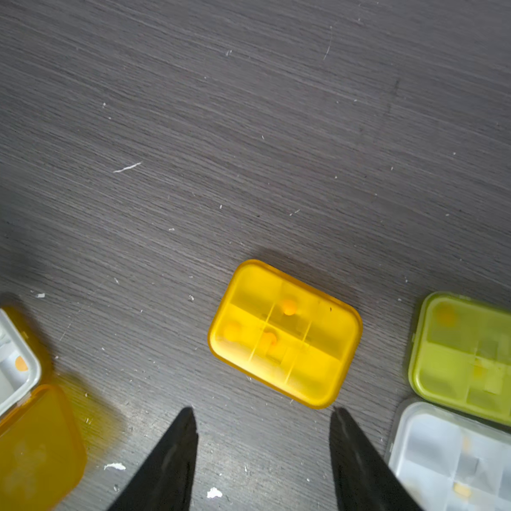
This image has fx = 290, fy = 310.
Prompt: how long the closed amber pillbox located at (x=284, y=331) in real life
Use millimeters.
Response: It measures roughly 97 mm.

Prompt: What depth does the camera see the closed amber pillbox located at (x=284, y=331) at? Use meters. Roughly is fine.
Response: Roughly 0.20 m.

